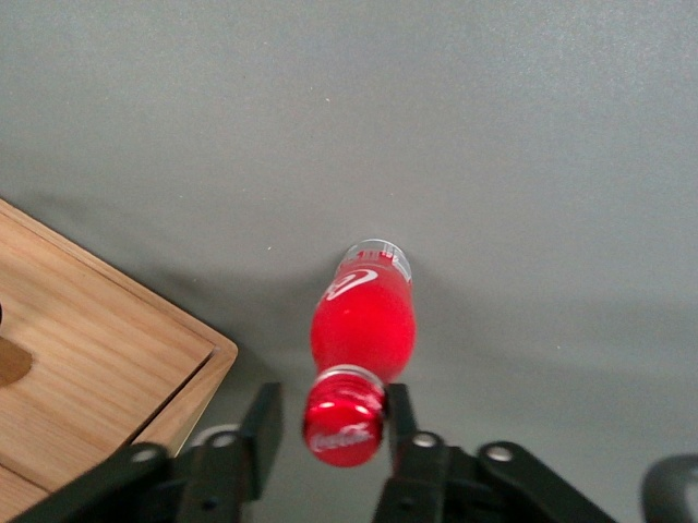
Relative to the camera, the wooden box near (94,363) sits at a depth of 23.5 centimeters.
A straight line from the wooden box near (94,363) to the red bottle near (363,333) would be 16.3 centimeters long.
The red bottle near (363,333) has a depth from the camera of 17.8 centimeters.
